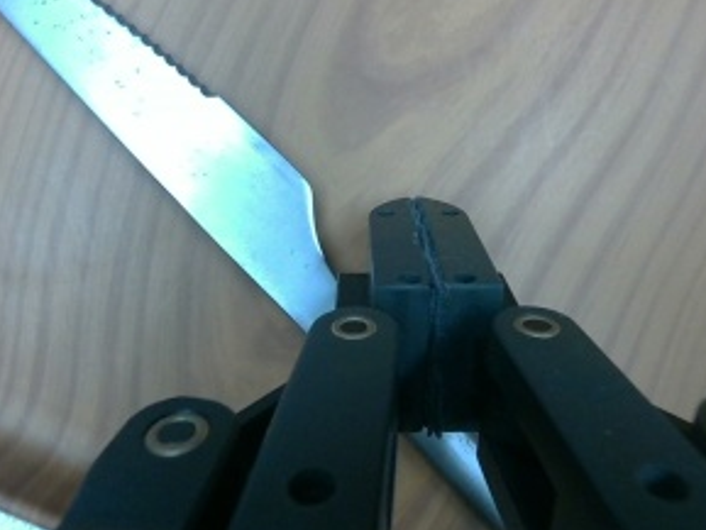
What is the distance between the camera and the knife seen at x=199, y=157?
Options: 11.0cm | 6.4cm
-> 11.0cm
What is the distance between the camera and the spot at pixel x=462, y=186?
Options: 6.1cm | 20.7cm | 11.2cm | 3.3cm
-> 11.2cm
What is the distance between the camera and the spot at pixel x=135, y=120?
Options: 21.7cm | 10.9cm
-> 10.9cm
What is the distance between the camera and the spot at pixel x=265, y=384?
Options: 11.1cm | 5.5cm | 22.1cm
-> 11.1cm
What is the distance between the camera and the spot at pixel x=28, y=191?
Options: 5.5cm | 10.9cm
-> 10.9cm
